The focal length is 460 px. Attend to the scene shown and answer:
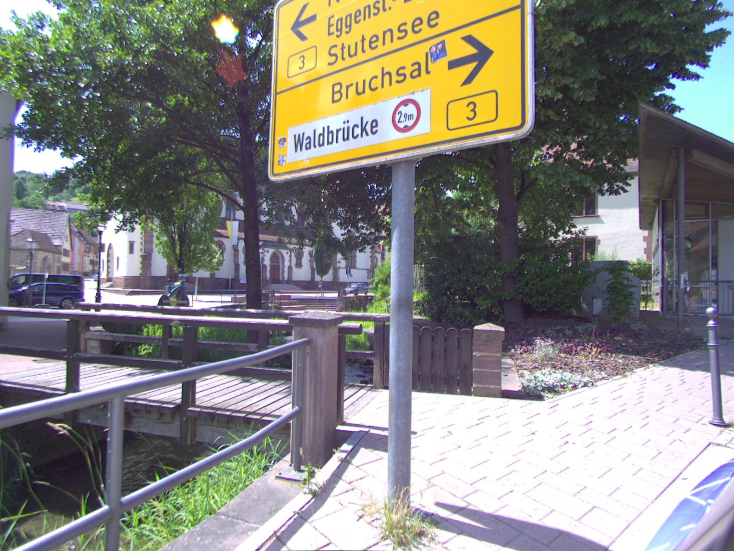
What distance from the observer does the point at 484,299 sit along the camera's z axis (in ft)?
47.6

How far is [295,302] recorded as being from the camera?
43.3 meters

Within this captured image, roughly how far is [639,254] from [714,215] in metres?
17.4

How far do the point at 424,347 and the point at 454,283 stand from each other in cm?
210

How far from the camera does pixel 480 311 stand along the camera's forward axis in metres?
13.0

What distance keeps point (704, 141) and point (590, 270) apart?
11.7ft

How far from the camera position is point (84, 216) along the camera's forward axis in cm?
1242

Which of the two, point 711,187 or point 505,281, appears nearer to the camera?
point 505,281

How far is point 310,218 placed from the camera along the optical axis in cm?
1661

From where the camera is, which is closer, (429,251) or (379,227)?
(379,227)

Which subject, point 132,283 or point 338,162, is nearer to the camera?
point 338,162

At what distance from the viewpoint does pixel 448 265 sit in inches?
552

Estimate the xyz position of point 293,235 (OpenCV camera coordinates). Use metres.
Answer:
(-10.89, -5.61, 66.30)

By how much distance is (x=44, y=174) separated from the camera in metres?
8.10

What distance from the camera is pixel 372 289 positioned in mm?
22374

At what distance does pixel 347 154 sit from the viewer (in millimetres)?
2759

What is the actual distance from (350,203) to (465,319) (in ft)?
15.3

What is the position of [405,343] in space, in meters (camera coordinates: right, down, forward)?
(1.16, 2.04, 14.32)

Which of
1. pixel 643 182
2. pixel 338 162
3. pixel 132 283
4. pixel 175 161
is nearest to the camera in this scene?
pixel 338 162

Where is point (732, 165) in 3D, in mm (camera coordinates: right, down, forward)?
(8516, -2467, 11268)

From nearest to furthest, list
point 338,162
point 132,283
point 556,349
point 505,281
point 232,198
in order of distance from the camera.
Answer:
point 338,162
point 556,349
point 505,281
point 232,198
point 132,283

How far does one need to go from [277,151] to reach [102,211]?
39.1 feet

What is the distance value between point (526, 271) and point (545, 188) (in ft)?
17.7
